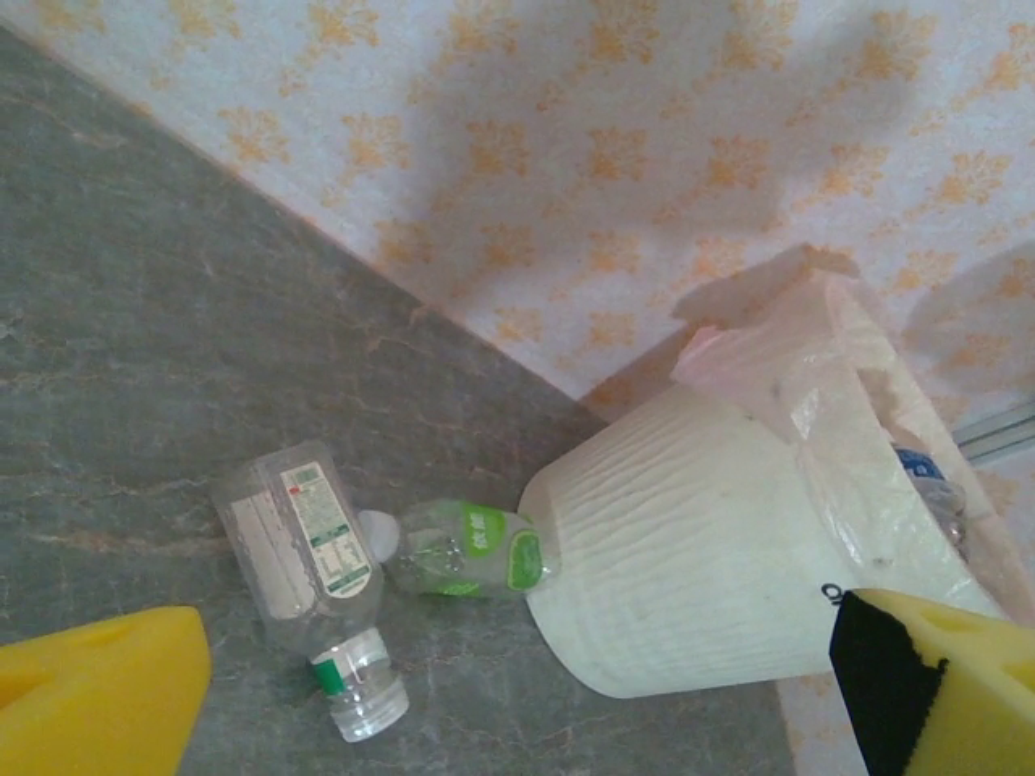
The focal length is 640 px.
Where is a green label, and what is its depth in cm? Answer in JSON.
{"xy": [526, 556], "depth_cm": 45.8}
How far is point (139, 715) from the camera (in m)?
0.082
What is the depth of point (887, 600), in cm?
8.2
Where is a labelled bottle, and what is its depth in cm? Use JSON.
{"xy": [314, 574], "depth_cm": 33.6}
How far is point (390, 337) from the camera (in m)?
0.552
